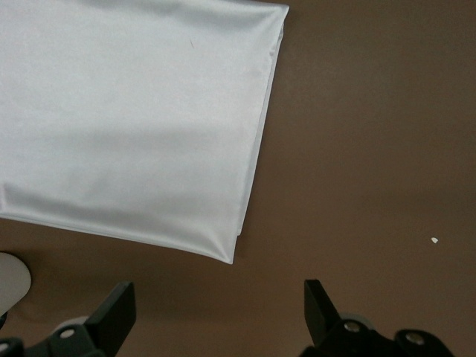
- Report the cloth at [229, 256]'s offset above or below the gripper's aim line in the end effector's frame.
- down: 8cm
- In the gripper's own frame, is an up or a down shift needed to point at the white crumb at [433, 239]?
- down
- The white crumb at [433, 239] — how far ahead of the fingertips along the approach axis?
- 25cm
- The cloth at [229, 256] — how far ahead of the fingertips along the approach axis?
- 25cm
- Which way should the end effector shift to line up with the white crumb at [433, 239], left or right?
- right
